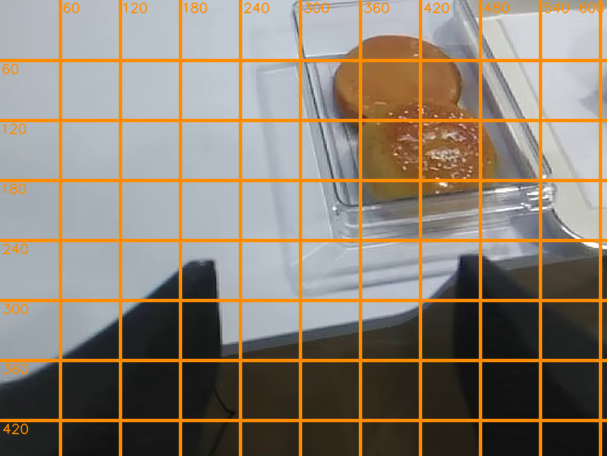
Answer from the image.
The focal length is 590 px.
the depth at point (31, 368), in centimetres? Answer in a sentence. That's 33.9 cm.
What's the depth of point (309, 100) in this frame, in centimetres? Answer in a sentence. The depth is 44.6 cm.
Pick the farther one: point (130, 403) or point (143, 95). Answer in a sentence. It would be point (143, 95).
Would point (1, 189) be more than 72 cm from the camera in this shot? no
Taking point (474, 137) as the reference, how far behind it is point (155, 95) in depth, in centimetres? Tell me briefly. Just about 7.5 cm.
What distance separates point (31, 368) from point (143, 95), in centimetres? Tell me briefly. Somewhere around 21.0 cm.
